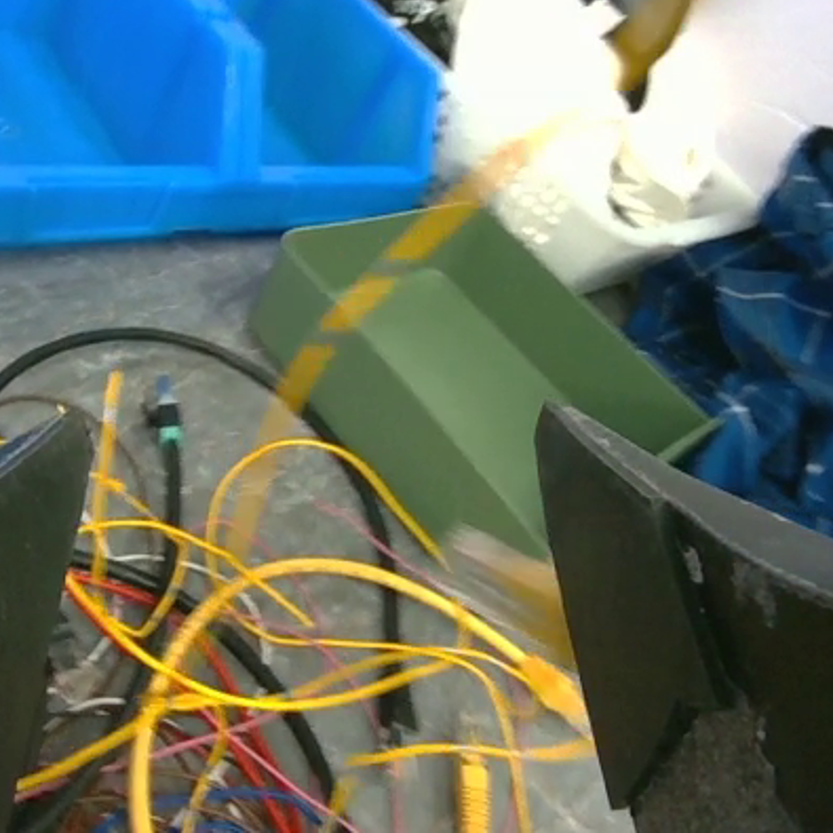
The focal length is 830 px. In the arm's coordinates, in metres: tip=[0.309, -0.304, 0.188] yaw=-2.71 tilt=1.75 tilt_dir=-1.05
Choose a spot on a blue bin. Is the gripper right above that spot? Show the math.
Blue bin: pixel (133, 62)
Going straight down, the gripper lands at: (95, 779)
Gap right in the image: about -0.070 m (measured in the arm's xy plane; from this camera angle, the point appears right of the landing spot)
Gap up in the image: about 0.365 m
Image right, in the arm's axes = (cos(yaw), sin(yaw)) = (cos(-2.71), sin(-2.71)) = (-0.908, -0.418)
Image up, in the arm's axes = (-sin(yaw), cos(yaw)) = (0.418, -0.908)
Move = gap right * image right + gap up * image up = -0.070 * (-0.908, -0.418) + 0.365 * (0.418, -0.908) = (0.216, -0.302) m
Target = tip + move = (0.309, -0.304) + (0.216, -0.302) = (0.525, -0.606) m
Length of the move = sqrt(0.216^2 + (-0.302)^2) = 0.371 m
Lined up (within 0.02 m)? 0.371 >= 0.02, so no
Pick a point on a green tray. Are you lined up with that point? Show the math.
Green tray: pixel (439, 384)
Going straight down, the gripper lands at: (95, 779)
Gap right in the image: about 0.150 m
Gap up in the image: about 0.246 m
Image right, in the arm's axes = (cos(yaw), sin(yaw)) = (cos(-2.71), sin(-2.71)) = (-0.908, -0.418)
Image up, in the arm's axes = (-sin(yaw), cos(yaw)) = (0.418, -0.908)
Move = gap right * image right + gap up * image up = 0.150 * (-0.908, -0.418) + 0.246 * (0.418, -0.908) = (-0.033, -0.286) m
Target = tip + move = (0.309, -0.304) + (-0.033, -0.286) = (0.276, -0.590) m
Length of the move = sqrt((-0.033)^2 + (-0.286)^2) = 0.288 m
Lined up (within 0.02 m)? 0.288 >= 0.02, so no
